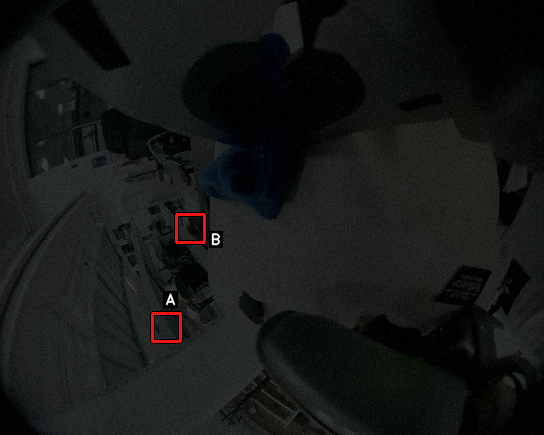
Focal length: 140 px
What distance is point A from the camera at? I'd estimate 444mm.
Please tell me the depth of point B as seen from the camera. The camera is 1521mm from point B.
